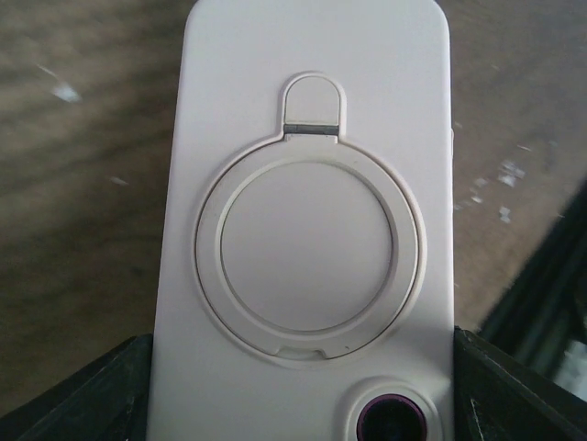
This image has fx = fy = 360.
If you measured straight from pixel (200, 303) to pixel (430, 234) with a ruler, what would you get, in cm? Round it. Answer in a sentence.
The segment joining pixel (200, 303) and pixel (430, 234) has a length of 6 centimeters.
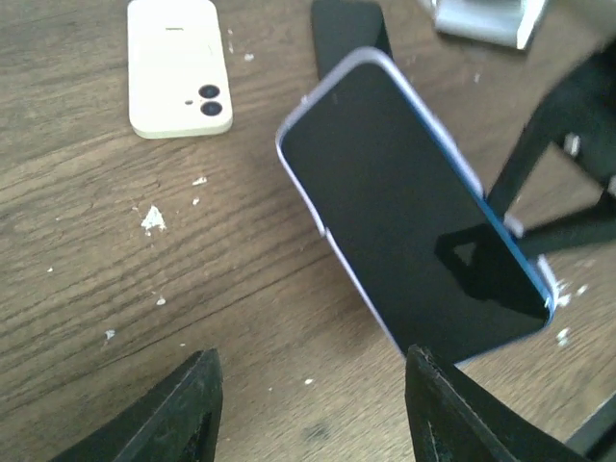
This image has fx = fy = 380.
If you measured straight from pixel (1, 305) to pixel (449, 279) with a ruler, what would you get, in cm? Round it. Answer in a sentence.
The segment joining pixel (1, 305) and pixel (449, 279) has a length of 25 centimeters.
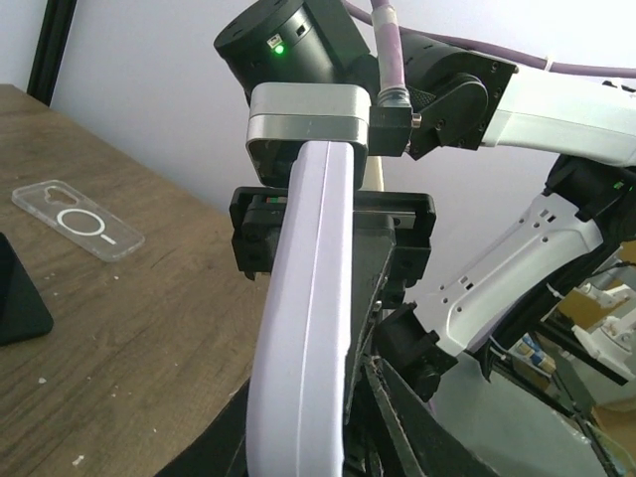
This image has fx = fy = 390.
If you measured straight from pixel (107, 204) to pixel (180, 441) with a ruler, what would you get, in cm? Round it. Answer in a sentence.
The segment joining pixel (107, 204) and pixel (180, 441) has a length of 37 centimeters.
